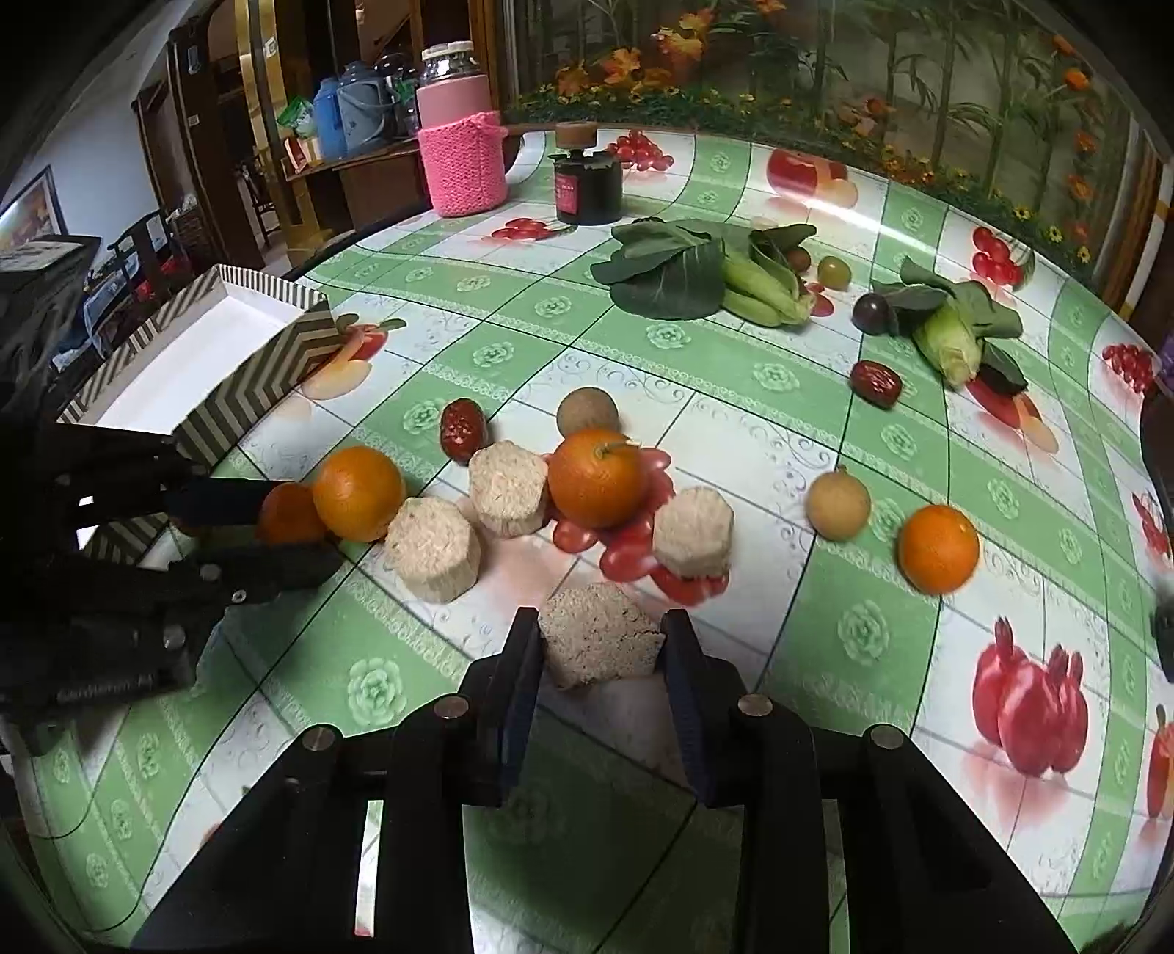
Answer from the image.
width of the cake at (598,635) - 2.9 cm
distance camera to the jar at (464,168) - 31.4 cm
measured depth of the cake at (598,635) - 10.6 cm
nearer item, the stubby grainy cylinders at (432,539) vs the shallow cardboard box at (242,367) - the stubby grainy cylinders
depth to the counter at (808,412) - 18.5 cm
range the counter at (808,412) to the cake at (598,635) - 14.3 cm
